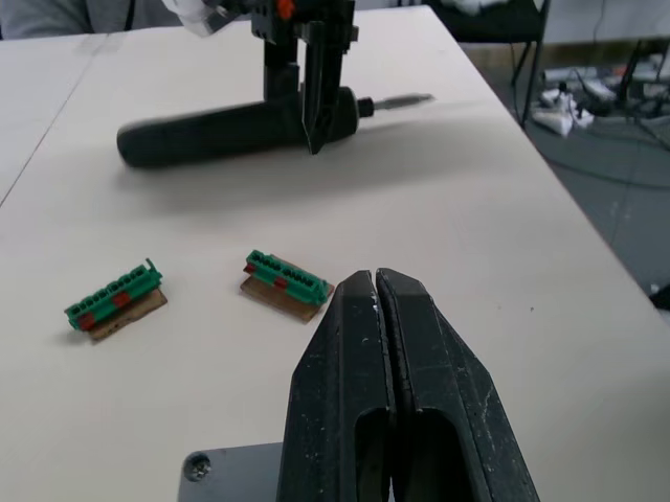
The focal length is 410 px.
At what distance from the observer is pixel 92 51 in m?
0.48

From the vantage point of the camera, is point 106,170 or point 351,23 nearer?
point 351,23

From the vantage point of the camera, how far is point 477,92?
0.34m

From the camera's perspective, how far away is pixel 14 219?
0.27 meters

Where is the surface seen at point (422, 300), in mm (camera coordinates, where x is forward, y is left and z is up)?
(74, -16, -9)

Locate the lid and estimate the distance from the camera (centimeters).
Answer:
(210, 469), 10.7 centimeters

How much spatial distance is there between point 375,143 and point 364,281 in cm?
22.7

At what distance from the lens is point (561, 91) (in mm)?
1327

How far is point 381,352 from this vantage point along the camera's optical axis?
0.07 m

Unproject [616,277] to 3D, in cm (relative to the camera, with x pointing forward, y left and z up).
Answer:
(20.4, -14.1, -1.3)

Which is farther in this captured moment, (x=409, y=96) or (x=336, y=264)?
(x=409, y=96)

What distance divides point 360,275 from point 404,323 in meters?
0.02

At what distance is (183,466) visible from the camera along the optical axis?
0.353 ft

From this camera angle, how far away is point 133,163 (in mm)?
288

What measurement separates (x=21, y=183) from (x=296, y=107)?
0.684 ft

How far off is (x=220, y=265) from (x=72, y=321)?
0.245 ft

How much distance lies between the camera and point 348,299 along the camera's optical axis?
7.6cm

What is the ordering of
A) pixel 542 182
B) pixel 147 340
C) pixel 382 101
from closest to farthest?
pixel 147 340
pixel 542 182
pixel 382 101
